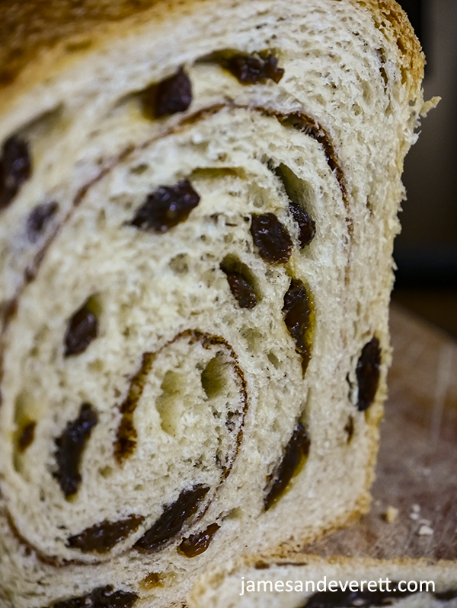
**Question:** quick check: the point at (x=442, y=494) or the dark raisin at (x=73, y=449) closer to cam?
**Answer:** The dark raisin at (x=73, y=449) is nearer.

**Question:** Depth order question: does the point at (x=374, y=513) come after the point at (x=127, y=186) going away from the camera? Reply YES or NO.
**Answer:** YES

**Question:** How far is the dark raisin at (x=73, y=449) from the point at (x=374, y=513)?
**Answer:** Around 8.9 centimeters, point to point.

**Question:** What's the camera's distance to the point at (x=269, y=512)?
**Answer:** 21.0 centimeters from the camera.

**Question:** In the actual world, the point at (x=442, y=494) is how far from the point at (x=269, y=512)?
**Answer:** Close to 4.9 centimeters.

